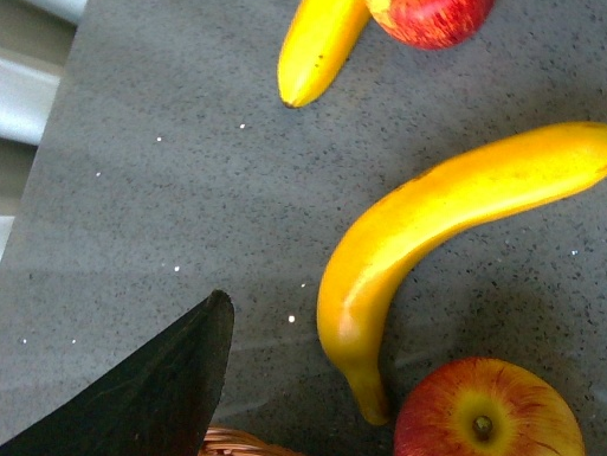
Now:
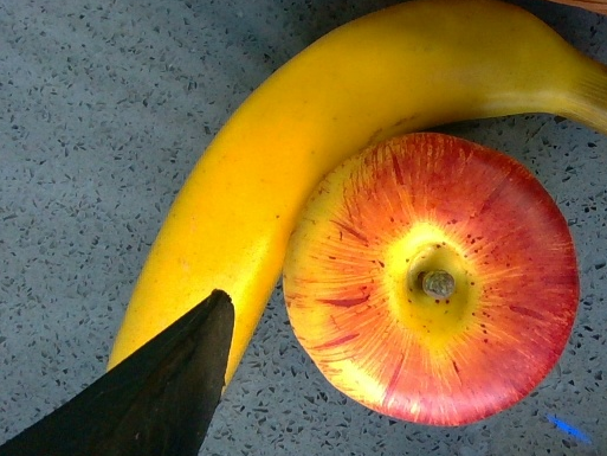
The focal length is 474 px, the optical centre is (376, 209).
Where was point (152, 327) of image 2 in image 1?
[304, 17]
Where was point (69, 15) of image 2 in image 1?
out of view
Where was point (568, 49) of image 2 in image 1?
out of view
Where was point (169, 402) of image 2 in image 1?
on the gripper
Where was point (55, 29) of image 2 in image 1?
out of view
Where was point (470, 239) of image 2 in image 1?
out of view
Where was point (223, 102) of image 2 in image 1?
out of view
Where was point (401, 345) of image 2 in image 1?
out of view
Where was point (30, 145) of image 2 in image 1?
out of view
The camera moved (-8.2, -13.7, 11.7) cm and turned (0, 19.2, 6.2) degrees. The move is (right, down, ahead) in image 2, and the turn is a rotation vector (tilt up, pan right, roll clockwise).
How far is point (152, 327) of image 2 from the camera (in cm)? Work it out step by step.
Match in image 1: (304, 17)
Lens distortion: small
With the camera's turn undone = (304, 17) rotated by (0, -19.2, -6.2) degrees = (102, 12)
Parallax in y = 12 − 327 = -315 px
Pixels from centre = 12 − 209 = -197 px
Depth = (focal length × move down − pixels from centre × move ahead) / parallax = (474 × (-13.7) − (-197) × 11.7) / (-315) = (-6493.8 − (-2304.9)) / (-315) = -4188.9 / (-315) = 13.3 cm
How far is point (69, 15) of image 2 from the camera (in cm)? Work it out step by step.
Match in image 1: out of view, so can't triangulate
Depth ≈ 19.6 cm
